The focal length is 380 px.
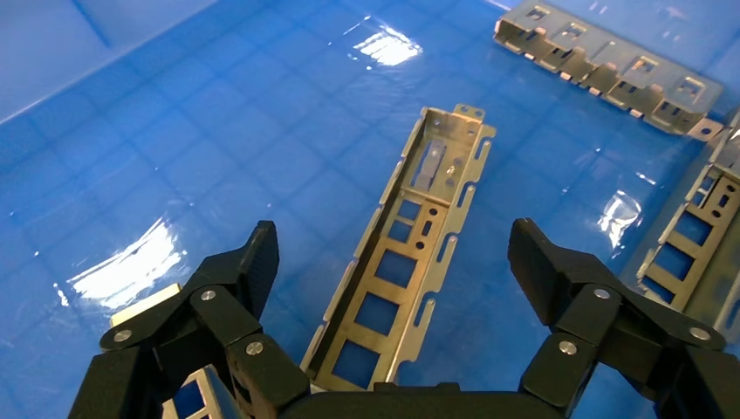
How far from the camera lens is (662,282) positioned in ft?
0.510

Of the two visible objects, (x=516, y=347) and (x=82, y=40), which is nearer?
(x=516, y=347)

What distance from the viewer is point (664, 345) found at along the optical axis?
0.093 metres

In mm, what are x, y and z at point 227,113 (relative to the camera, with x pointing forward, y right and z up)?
(216, -82, 58)

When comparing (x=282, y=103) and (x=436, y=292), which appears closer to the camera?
(x=436, y=292)

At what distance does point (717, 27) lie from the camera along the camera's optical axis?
0.199m

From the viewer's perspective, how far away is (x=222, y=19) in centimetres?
25.6

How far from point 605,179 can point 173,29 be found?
279 mm

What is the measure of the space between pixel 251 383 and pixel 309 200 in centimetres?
11.7

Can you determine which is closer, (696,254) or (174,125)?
(696,254)

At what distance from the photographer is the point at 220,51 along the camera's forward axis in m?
0.241

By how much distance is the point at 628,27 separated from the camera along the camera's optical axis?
209 millimetres

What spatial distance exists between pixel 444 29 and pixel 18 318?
270 mm

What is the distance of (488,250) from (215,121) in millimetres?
162

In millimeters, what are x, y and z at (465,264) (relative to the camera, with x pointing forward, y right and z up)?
(167, 42, -22)

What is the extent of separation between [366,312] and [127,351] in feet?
0.293

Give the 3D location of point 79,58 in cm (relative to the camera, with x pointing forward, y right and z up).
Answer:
(23.0, -17.8, 9.5)

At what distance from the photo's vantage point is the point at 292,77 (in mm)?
227

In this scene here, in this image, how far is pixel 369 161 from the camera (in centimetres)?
19.5

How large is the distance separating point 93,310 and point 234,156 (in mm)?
95

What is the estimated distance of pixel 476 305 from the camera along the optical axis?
0.159 metres
